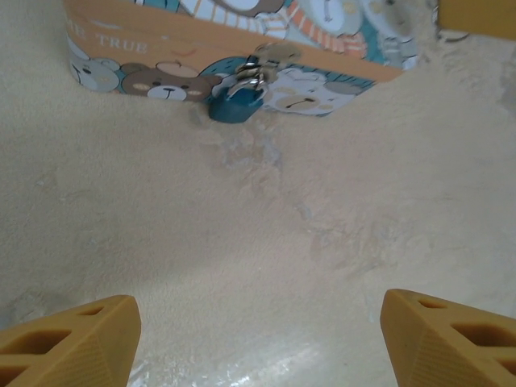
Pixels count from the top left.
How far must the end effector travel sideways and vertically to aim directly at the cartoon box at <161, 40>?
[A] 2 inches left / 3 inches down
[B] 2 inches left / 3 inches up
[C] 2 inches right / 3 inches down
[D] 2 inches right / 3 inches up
B
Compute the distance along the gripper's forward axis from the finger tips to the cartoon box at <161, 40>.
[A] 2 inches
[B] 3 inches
B
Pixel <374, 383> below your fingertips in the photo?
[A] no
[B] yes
B
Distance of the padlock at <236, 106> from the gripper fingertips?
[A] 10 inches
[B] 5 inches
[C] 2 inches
B
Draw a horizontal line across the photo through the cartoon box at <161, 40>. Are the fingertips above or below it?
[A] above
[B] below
B
